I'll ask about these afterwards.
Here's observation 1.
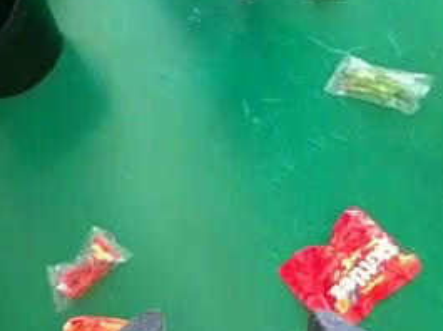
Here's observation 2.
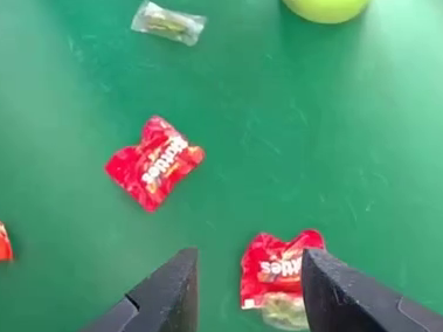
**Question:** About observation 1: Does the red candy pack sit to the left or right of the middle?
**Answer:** right

